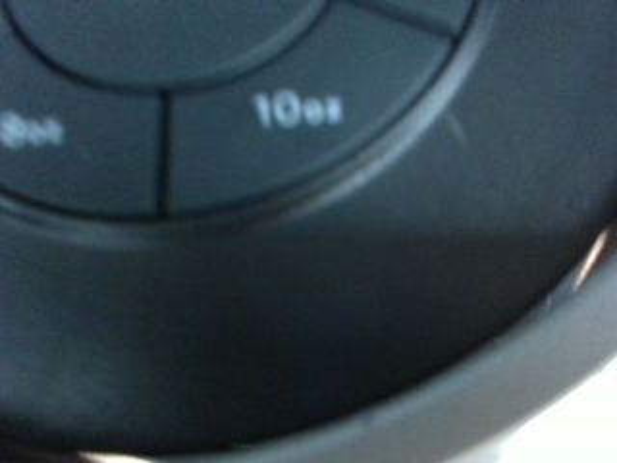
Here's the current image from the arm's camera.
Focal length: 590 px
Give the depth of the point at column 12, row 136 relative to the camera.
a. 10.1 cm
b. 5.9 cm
b.
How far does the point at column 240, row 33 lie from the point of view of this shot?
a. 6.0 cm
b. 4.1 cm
a.
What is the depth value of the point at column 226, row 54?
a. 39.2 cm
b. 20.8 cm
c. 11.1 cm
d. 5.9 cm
d.
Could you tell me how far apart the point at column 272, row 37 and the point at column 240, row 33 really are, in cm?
0.3 cm
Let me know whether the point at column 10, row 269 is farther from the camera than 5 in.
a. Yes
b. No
b.
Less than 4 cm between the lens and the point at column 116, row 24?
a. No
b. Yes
a.
